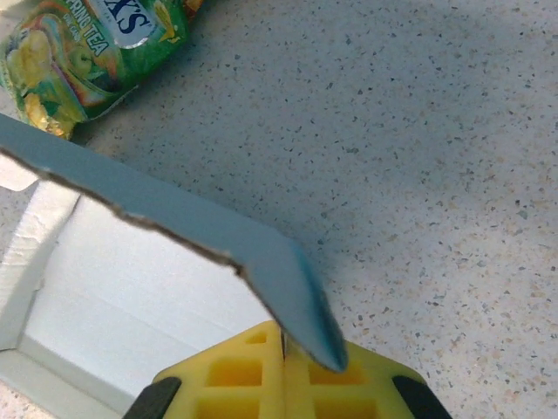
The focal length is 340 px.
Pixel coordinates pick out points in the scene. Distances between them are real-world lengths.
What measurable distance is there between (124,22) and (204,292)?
7.58 inches

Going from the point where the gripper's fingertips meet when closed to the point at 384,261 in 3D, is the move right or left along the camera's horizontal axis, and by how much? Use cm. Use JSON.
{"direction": "right", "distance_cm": 6.1}

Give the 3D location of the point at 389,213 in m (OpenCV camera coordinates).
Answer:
(0.066, 0.000, 0.206)

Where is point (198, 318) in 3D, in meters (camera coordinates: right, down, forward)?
(-0.055, 0.070, 0.227)

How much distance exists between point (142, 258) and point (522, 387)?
0.796 feet

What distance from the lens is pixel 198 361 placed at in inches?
2.74

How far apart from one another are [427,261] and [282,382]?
16.1 centimetres

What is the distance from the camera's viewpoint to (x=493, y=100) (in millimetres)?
198

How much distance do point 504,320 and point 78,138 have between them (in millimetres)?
321

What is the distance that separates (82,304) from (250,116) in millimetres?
185

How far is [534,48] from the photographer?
0.640ft

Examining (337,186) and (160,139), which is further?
(160,139)

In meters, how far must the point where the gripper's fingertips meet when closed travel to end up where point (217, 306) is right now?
0.141

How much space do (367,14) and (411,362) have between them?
0.718 feet

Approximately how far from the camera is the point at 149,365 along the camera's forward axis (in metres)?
0.232

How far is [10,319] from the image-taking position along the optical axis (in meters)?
0.253

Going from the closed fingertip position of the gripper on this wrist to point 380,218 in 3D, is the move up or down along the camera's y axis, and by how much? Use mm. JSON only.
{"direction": "up", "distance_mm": 31}

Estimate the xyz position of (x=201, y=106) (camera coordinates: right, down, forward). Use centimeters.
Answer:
(-5.7, -7.7, 24.6)

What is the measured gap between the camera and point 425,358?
0.634ft

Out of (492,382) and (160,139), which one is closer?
(492,382)

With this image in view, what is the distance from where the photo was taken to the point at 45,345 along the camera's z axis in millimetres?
256

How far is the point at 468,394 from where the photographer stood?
0.186 metres

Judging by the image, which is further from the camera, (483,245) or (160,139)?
(160,139)

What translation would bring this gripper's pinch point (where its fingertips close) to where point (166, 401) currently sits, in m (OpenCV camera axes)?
(-0.020, -0.003, -0.037)

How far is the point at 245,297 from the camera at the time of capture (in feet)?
0.723
